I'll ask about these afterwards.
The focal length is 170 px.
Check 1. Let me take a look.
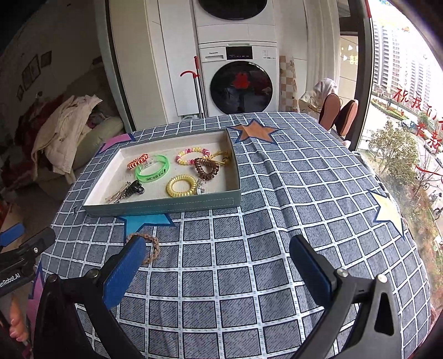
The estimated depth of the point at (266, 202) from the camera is 25 cm.
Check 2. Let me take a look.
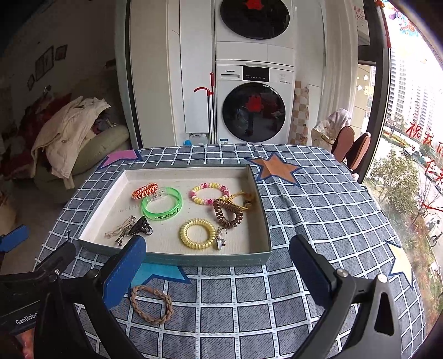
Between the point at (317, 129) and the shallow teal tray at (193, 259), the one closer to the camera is the shallow teal tray at (193, 259).
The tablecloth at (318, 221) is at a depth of 26 cm.
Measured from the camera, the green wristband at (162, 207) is 30 cm away.
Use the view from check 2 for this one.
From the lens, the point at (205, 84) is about 112 cm away.
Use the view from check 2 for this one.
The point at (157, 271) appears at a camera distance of 20 cm.
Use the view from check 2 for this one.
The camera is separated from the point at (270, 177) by 37 cm.
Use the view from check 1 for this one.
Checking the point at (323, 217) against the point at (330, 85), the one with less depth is the point at (323, 217).
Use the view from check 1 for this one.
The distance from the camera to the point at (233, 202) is 25 cm.
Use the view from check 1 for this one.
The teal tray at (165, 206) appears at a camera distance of 25 cm.
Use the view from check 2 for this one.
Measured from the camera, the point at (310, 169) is 40 cm away.
